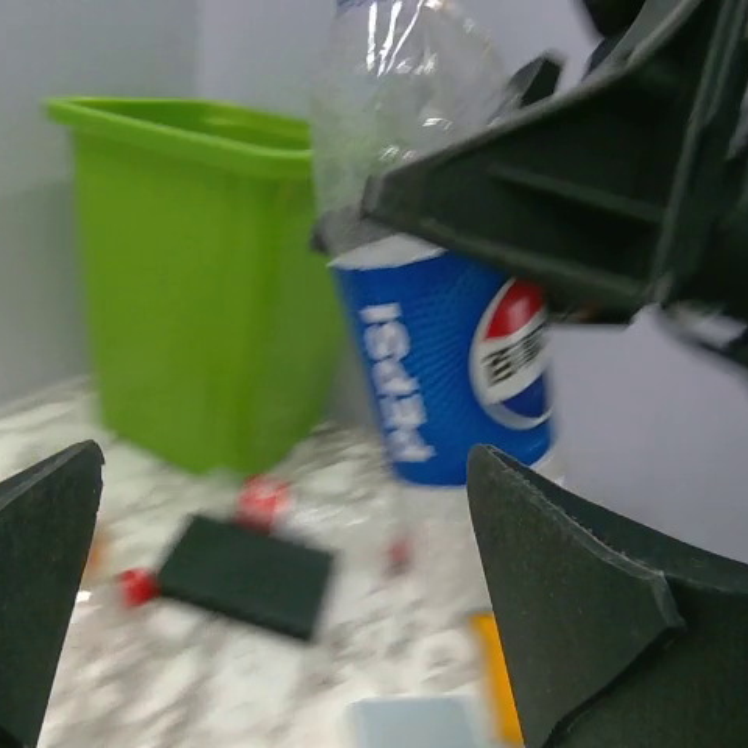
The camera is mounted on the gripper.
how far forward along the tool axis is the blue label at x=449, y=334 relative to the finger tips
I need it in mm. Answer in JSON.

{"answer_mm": 42}

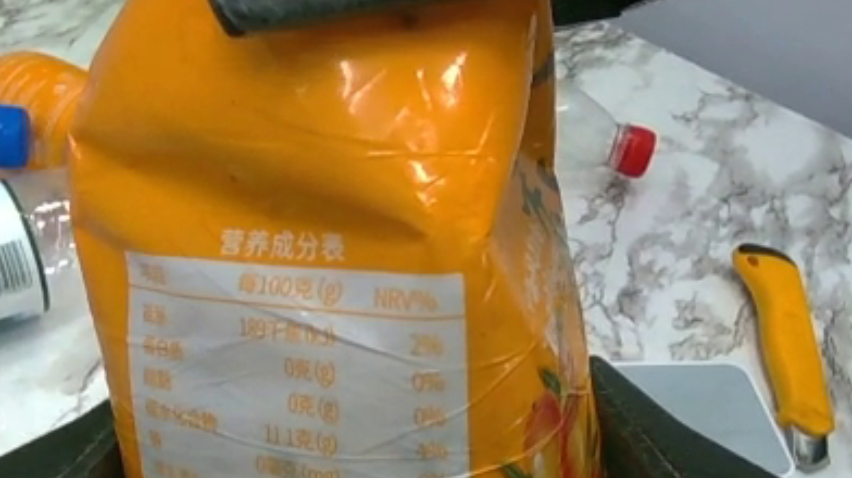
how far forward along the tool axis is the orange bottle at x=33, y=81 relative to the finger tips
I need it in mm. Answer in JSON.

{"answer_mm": 265}

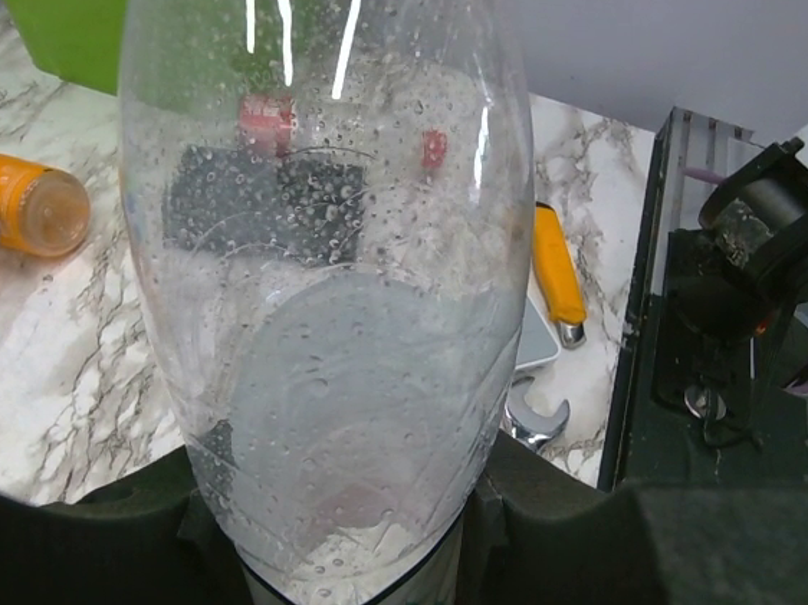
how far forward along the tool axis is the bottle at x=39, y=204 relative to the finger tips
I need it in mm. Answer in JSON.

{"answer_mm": 228}

